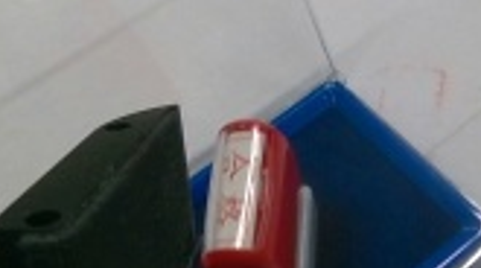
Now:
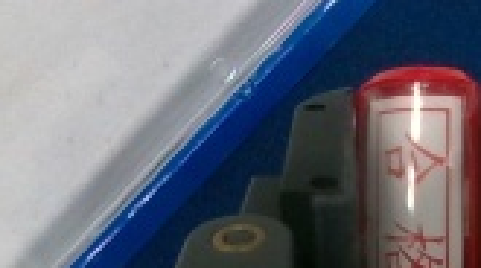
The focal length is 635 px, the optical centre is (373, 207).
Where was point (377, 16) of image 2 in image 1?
hidden
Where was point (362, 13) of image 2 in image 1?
hidden
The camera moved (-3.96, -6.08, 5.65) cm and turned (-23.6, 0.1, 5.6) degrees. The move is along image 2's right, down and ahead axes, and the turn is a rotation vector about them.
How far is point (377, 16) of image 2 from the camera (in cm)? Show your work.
In image 1: hidden, so can't triangulate
Estimated depth ≈ 14.0 cm
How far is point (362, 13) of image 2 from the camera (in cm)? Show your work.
In image 1: hidden, so can't triangulate
Estimated depth ≈ 14.0 cm
